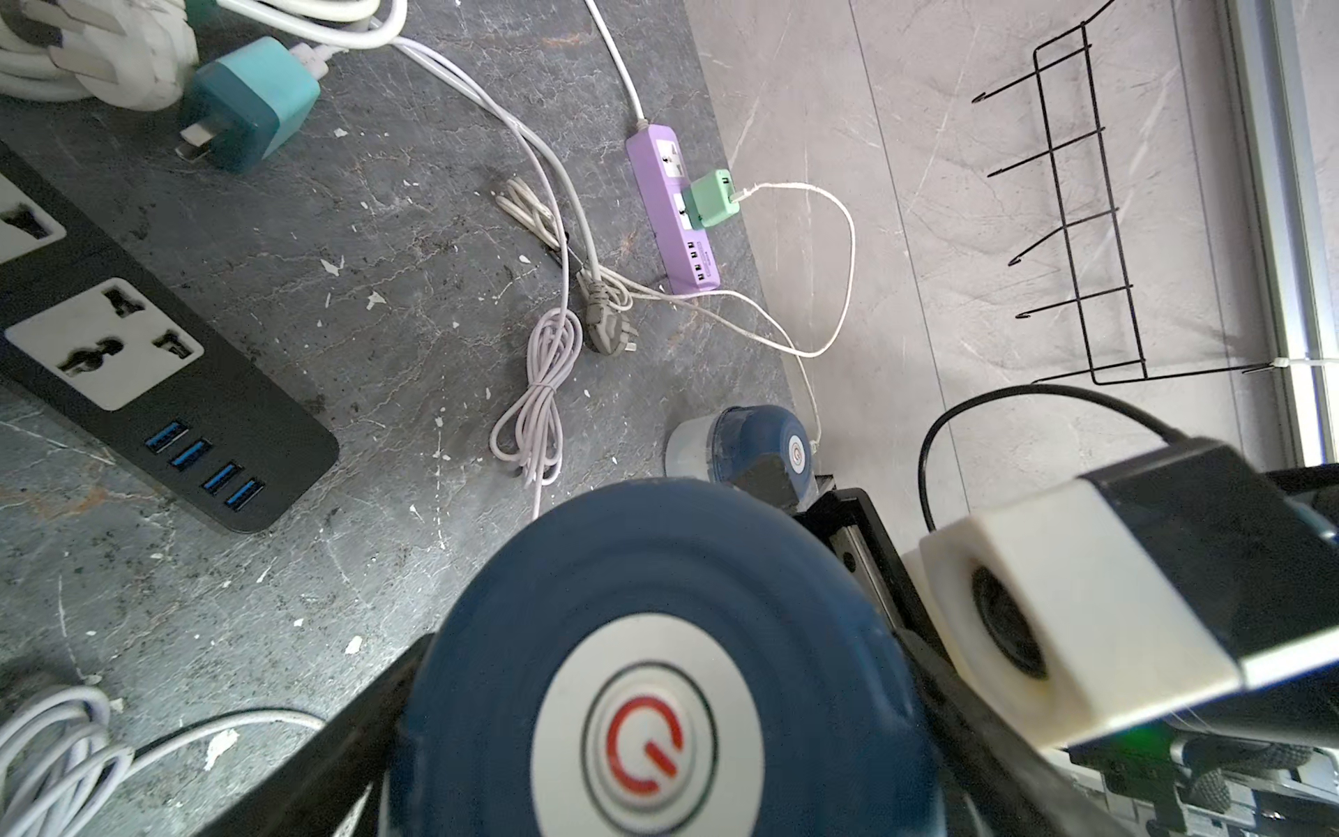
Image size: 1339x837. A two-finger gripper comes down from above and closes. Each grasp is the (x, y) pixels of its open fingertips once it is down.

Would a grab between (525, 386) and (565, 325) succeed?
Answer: No

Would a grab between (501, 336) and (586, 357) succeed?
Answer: Yes

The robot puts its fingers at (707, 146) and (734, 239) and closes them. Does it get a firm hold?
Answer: Yes

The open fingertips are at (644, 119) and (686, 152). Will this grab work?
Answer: No

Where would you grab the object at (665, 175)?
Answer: [[712, 158], [730, 227]]

